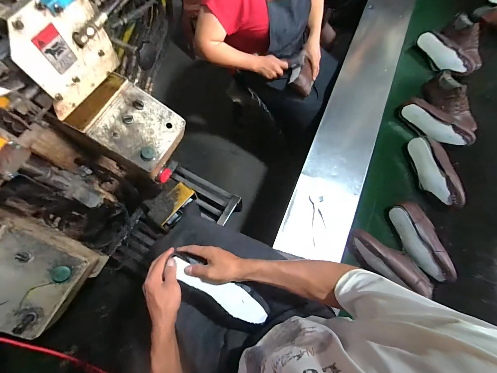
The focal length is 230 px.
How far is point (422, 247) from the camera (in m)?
0.742
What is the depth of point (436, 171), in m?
0.804
